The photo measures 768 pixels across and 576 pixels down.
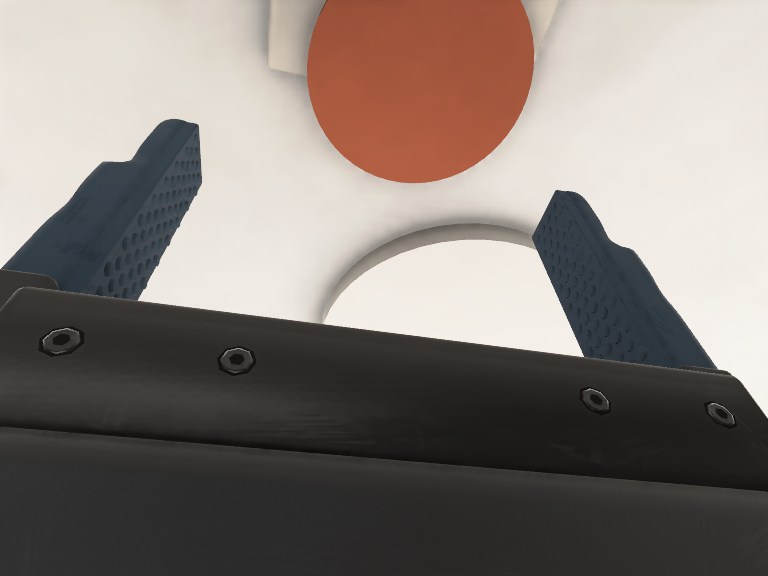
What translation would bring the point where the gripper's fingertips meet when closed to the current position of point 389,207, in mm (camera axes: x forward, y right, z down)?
(78, 4, -7)

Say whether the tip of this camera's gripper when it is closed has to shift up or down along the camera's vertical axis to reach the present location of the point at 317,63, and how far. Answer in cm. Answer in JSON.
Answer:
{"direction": "up", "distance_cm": 4.9}

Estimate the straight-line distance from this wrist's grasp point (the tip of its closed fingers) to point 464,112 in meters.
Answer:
0.058

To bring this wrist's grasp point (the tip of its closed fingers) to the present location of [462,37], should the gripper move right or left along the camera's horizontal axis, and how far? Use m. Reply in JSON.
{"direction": "right", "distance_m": 0.029}

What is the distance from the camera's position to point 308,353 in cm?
6.3

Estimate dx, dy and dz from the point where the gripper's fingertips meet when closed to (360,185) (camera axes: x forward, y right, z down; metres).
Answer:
(0.069, -0.010, -0.015)

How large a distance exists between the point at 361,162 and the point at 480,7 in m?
0.070

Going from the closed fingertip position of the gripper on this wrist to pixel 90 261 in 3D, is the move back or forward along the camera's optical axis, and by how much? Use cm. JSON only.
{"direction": "back", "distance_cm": 6.4}

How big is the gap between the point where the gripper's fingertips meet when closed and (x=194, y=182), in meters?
0.056

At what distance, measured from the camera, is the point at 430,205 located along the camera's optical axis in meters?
0.227

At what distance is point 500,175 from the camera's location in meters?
0.217

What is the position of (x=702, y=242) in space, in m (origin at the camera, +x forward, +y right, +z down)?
(0.246, 0.168, -0.024)

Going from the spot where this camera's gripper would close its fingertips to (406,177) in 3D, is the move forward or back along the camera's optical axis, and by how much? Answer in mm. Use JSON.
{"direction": "forward", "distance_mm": 51}

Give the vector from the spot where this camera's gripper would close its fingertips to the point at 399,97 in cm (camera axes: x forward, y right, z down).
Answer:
(2.8, 0.7, -4.0)

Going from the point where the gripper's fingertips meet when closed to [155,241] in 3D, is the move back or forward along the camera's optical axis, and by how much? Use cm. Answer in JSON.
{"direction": "back", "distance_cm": 3.8}

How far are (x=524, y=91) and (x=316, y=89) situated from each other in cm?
7.9

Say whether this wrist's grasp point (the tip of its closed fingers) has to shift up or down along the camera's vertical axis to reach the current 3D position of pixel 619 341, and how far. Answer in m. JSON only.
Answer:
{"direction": "down", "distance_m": 0.045}

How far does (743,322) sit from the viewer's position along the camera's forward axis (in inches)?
11.34

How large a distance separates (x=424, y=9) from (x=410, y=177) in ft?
0.207

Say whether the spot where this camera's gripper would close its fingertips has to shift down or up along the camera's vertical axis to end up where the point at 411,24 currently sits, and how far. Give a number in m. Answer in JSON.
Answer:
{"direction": "up", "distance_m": 0.059}
